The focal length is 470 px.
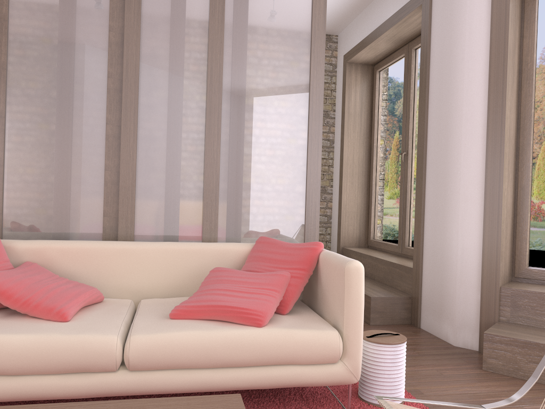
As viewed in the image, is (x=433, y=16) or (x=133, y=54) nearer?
(x=133, y=54)

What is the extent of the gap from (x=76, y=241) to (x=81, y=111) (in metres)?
0.87

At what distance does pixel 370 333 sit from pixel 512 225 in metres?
1.72

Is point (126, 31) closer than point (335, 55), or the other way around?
point (126, 31)

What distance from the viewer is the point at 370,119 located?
5.89 metres

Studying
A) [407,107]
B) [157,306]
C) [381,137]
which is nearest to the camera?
[157,306]

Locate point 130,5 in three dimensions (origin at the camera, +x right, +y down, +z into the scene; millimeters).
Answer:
(-912, -1279, 3036)

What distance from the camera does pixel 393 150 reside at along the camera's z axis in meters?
5.31

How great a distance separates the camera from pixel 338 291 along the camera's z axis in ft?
7.63

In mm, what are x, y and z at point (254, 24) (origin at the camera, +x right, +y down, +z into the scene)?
(-120, -1205, 3167)

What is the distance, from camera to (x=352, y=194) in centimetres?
585

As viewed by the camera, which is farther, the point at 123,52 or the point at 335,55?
the point at 335,55

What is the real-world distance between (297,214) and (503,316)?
1598mm

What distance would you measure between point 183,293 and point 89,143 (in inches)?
45.3

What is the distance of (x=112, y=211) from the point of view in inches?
121

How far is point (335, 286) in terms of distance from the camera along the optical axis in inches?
93.2

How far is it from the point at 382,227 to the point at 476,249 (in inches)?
83.3

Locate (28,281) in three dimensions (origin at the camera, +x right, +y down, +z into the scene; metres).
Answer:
(-1.20, 0.38, 2.33)

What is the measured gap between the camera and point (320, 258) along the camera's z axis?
263 cm

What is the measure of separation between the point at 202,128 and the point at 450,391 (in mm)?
2192

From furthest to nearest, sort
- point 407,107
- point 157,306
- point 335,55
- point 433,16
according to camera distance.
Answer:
point 335,55
point 407,107
point 433,16
point 157,306

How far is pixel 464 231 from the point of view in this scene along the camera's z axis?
11.3 feet

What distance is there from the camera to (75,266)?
2714 mm
